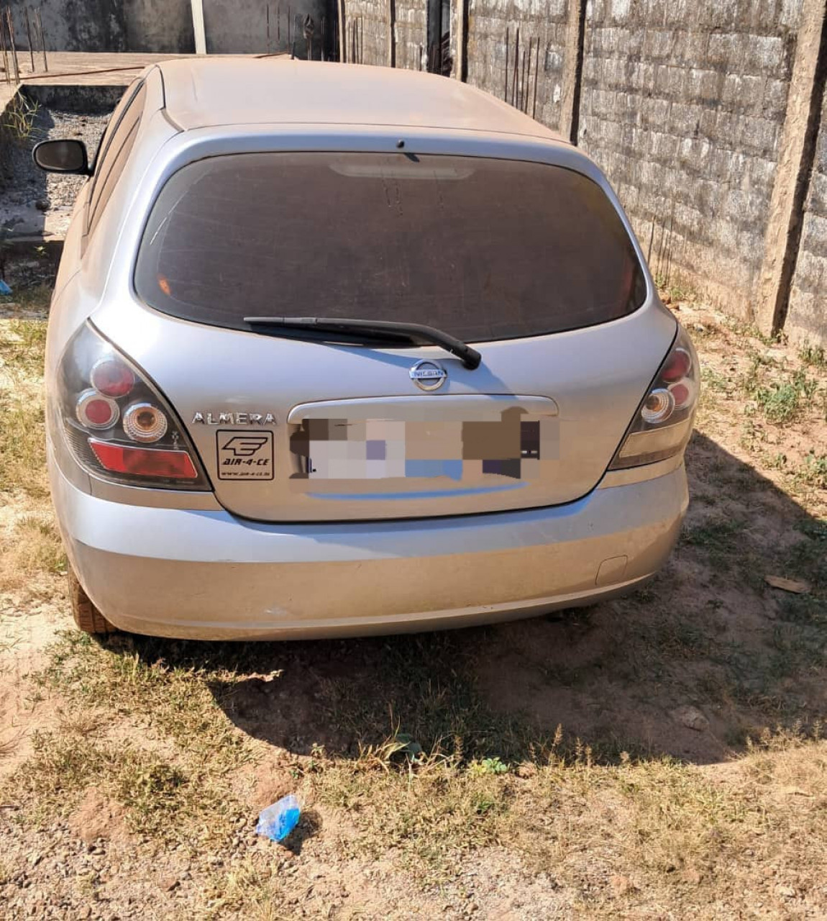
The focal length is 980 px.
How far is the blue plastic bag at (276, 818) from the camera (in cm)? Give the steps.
Edges: (257, 833), (299, 805)
Real size ~ 13.1 cm
Size in pixels = sqrt((299 - 257)**2 + (833 - 805)**2) = 50 px
Depth = focal length * real size / size in pixels = 980 * 13.1 / 50 = 256.8 cm
